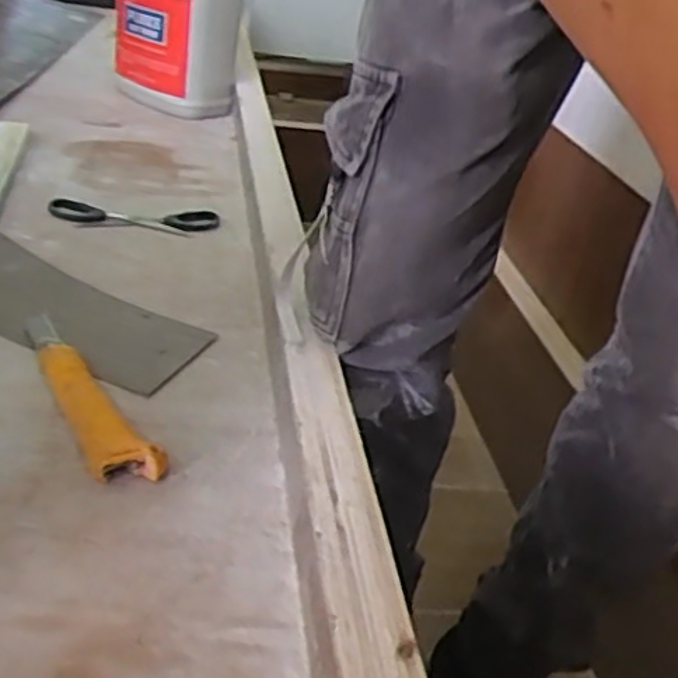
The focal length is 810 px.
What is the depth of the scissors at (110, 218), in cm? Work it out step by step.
Opposite edges: (47, 209), (220, 225)
Real size across the view ≈ 16.5 cm
Apparent size = √((220 - 47)² + (225 - 209)²) = 174 px
Distance from the camera = focal length · real size / apparent size = 810 · 16.5 / 174 = 76.8 cm
